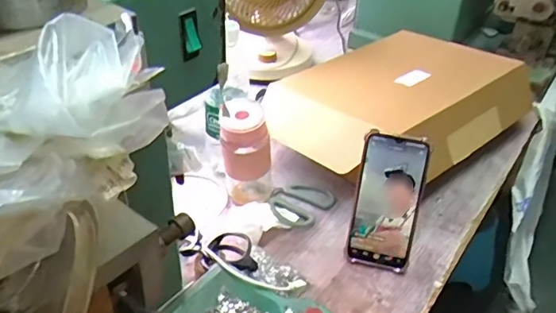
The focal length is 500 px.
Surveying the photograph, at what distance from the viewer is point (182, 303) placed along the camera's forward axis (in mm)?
496

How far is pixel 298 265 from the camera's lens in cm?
63.7

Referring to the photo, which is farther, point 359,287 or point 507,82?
point 507,82

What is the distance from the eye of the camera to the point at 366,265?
0.638 meters

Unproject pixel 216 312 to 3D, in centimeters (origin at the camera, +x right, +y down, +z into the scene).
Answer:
(-6.0, 15.3, 49.5)

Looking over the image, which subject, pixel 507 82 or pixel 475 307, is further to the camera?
pixel 475 307

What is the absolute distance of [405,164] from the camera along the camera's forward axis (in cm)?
60.5

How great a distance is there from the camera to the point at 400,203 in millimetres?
615

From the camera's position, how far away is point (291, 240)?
670 mm

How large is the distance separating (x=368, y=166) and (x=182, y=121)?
37.9 cm

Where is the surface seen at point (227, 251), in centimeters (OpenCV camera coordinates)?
(-6.1, 11.5, 61.1)

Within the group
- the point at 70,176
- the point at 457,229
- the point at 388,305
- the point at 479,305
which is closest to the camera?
the point at 70,176

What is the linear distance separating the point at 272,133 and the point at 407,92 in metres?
0.490

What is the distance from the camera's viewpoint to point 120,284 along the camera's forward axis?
233mm

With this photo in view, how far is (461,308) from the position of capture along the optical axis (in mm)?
1527

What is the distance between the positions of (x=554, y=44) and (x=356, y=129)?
611mm

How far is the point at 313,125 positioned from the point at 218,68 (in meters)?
0.403

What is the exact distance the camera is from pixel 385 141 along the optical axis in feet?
1.980

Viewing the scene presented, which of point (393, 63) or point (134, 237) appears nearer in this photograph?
point (134, 237)

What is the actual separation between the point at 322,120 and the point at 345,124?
0.042 m

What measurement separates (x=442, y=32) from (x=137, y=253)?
1085 millimetres

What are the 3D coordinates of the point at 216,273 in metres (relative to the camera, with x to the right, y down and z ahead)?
(-0.064, 0.122, 0.525)

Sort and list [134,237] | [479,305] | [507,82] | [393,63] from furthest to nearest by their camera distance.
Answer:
1. [479,305]
2. [393,63]
3. [507,82]
4. [134,237]
